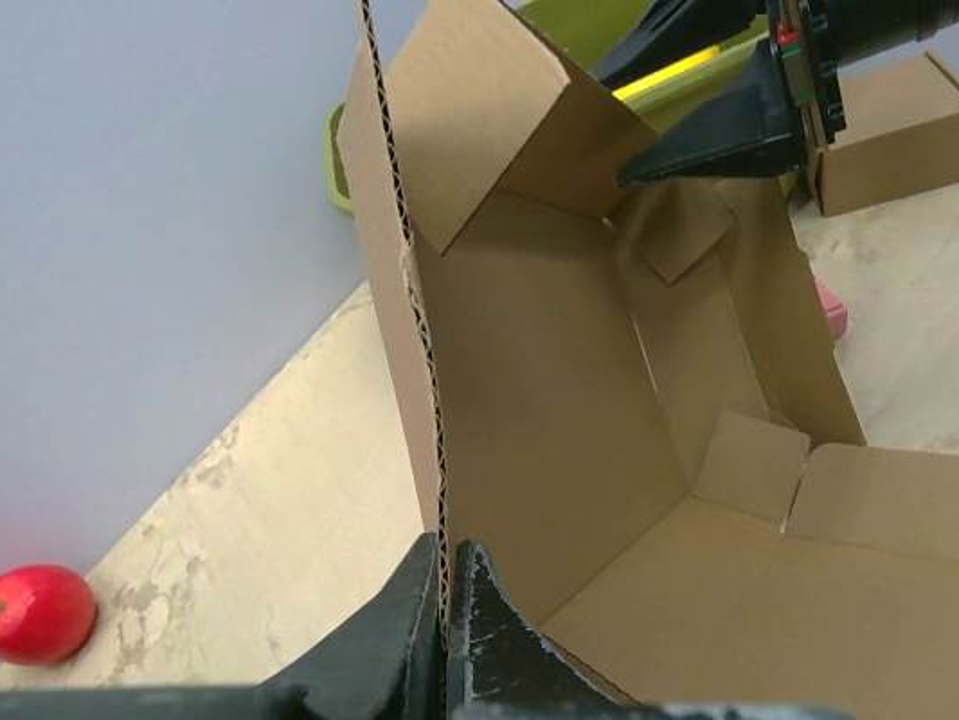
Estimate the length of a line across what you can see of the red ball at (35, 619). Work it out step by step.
Real span ≈ 7.4 cm
Edges: (35, 566), (35, 665)
Span in the image = 665 − 566 = 99 px
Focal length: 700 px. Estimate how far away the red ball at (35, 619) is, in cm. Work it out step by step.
Depth = focal length × real span ÷ span in the image = 700 × 7.4 ÷ 99 = 52.3 cm
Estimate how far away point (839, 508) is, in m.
0.391
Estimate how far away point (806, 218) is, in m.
0.578
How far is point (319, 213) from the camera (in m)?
0.698
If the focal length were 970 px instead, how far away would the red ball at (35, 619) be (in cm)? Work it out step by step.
Depth = focal length × real span ÷ span in the image = 970 × 7.4 ÷ 99 = 72.5 cm
